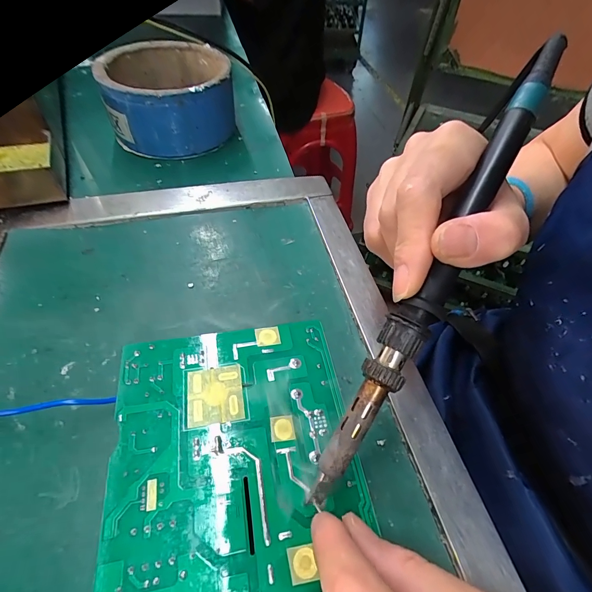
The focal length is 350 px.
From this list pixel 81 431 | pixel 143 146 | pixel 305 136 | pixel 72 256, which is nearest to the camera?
pixel 81 431

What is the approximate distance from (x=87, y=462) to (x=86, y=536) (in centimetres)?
3.3

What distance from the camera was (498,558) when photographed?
0.155 meters

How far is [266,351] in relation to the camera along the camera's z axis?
19.6 centimetres

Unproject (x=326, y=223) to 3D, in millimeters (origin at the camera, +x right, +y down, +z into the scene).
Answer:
(26, -61, 290)

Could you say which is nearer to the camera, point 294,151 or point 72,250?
point 72,250

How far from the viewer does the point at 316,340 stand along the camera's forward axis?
0.202 m

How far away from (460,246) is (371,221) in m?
0.052

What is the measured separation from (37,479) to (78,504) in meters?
0.026

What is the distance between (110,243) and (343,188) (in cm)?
116.3

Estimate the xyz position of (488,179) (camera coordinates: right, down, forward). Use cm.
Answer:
(8.5, -5.2, 15.3)

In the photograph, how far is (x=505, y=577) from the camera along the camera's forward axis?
151mm

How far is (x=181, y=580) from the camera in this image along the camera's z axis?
134mm

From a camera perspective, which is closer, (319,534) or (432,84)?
(319,534)

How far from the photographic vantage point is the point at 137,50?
33.8cm

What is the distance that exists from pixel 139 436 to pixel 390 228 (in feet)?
0.507

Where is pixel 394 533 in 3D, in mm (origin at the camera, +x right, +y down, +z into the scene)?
(47, 113, 164)

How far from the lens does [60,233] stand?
0.272 m

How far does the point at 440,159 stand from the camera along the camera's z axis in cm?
14.8

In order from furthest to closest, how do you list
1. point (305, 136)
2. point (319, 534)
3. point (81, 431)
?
1. point (305, 136)
2. point (81, 431)
3. point (319, 534)

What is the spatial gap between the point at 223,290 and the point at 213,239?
0.054m

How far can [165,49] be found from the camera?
358 millimetres

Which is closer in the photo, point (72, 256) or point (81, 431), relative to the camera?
point (81, 431)
